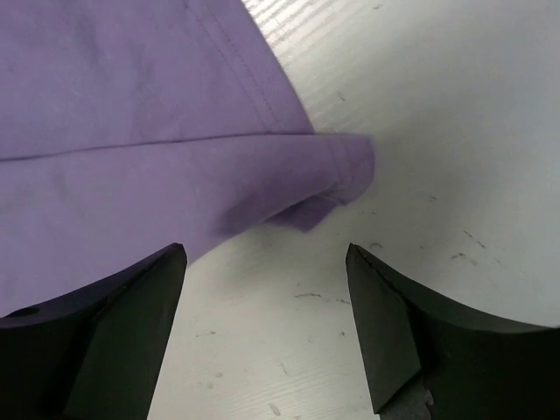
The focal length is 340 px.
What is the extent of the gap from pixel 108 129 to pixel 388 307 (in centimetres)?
15.6

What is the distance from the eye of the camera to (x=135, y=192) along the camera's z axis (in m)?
0.18

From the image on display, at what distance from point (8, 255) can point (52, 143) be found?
9.1 cm

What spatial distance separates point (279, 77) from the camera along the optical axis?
0.15 metres

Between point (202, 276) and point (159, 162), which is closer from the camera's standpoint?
point (159, 162)

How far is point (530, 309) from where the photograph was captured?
18.7 cm

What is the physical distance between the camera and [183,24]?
0.14m

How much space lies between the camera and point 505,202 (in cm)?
16.2

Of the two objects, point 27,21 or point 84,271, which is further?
point 84,271

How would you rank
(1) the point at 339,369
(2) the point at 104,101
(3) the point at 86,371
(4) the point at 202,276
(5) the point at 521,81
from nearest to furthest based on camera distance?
1. (3) the point at 86,371
2. (5) the point at 521,81
3. (2) the point at 104,101
4. (4) the point at 202,276
5. (1) the point at 339,369

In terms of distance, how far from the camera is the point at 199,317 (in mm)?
224

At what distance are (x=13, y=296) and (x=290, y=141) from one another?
21.9 centimetres

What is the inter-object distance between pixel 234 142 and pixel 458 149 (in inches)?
4.06

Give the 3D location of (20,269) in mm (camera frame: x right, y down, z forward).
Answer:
(-169, 35, 221)

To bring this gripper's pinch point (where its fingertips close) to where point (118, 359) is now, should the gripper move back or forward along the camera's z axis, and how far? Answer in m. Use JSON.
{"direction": "back", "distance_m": 0.061}

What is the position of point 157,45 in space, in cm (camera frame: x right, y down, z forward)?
(-5.4, -7.5, 15.1)

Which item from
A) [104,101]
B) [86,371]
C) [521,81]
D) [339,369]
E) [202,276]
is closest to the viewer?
[86,371]

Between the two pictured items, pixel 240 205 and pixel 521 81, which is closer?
pixel 521 81

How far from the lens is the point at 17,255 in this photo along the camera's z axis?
0.22 metres

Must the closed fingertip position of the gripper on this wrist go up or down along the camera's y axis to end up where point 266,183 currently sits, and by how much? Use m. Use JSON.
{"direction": "up", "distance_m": 0.033}

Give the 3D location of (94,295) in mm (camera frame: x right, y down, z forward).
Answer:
(-48, 21, 88)

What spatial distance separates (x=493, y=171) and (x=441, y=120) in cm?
3.5

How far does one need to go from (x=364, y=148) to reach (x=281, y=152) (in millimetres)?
39

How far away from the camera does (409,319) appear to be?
0.08m

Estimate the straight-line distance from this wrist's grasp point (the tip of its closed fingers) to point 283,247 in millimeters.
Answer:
42

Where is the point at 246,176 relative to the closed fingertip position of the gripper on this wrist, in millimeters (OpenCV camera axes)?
(-11, -36, 22)

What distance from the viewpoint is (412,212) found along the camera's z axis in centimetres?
17.1
